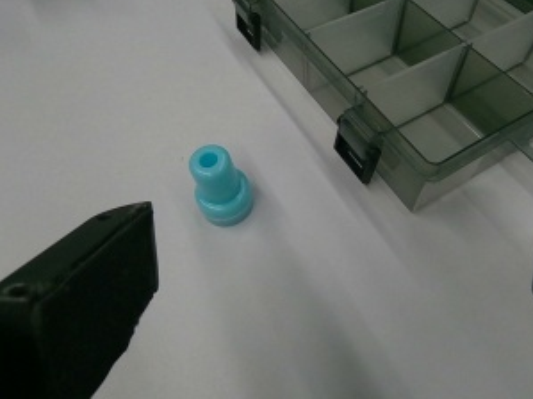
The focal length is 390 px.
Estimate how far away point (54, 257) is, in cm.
6.4
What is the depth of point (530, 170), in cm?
19.6
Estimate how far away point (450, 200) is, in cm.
18.8
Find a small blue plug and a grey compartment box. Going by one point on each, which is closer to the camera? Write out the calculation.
Small blue plug: at (223, 189), depth ≈ 16.7 cm
Grey compartment box: at (450, 63), depth ≈ 19.1 cm
Comparison: 16.7 < 19.1
Answer: small blue plug
